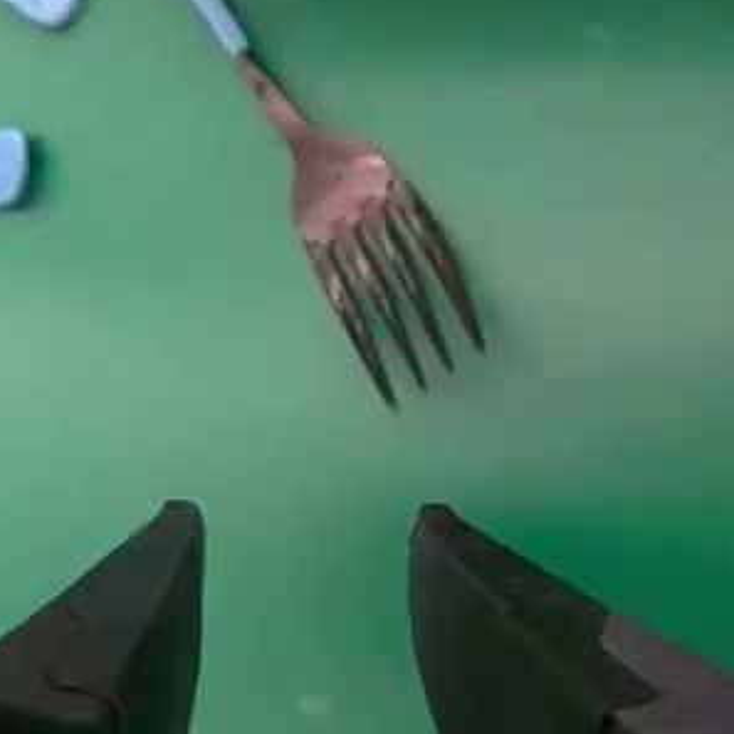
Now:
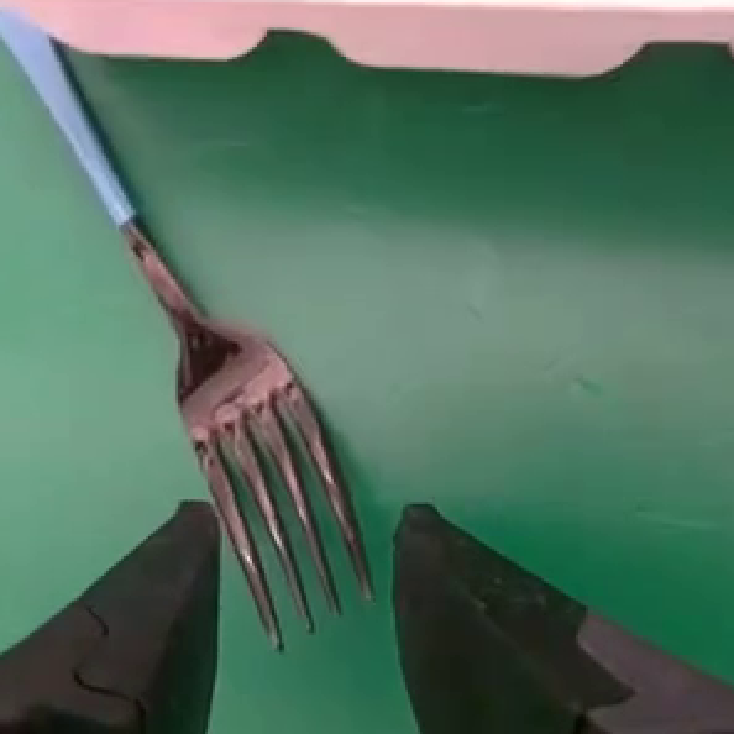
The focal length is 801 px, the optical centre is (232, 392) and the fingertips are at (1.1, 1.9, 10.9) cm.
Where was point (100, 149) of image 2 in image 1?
out of view
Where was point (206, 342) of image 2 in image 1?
[319, 160]
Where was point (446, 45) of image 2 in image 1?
out of view
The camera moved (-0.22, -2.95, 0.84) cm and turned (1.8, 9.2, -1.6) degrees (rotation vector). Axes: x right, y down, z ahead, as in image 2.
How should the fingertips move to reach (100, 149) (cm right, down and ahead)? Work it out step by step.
Match in image 1: out of view, so can't triangulate
Estimated depth ~ 15.0 cm
Right of the camera = (x - centre x) * depth / focal length = (100 - 232) * 15.0 / 801 = -2.5 cm
Down from the camera = (y - centre y) * depth / focal length = (149 - 392) * 15.0 / 801 = -4.6 cm
Offset = (right, down, depth) - fingertips = (-2.5, -4.6, 15.0) - (1.1, 1.9, 10.9) = (-3.6, -6.5, 4.1) cm
If I closed now, would that point be between the fingertips? no
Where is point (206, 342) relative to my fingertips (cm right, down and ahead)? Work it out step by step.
Match in image 1: (319, 160)
Lens distortion: small
With the camera's turn undone = (319, 160) rotated by (-1.8, -9.2, 1.6) degrees = (196, 189)
Disparity in y = 189 - 342 = -153 px
Pixels from centre = 189 - 392 = -203 px
Depth = (focal length * move down - pixels from centre * move ahead) / disparity = (801 * (-2.95) - (-203) * 0.84) / (-153) = (-2362.95 - (-170.52)) / (-153) = -2192.43 / (-153) = 14.3 cm
Right of the camera = (x - centre x) * depth / focal length = (206 - 232) * 14.3 / 801 = -0.5 cm
Down from the camera = (y - centre y) * depth / focal length = (342 - 392) * 14.3 / 801 = -0.9 cm
Offset = (right, down, depth) - fingertips = (-0.5, -0.9, 14.3) - (1.1, 1.9, 10.9) = (-1.6, -2.8, 3.4) cm
If I closed now, would that point be between the fingertips? no
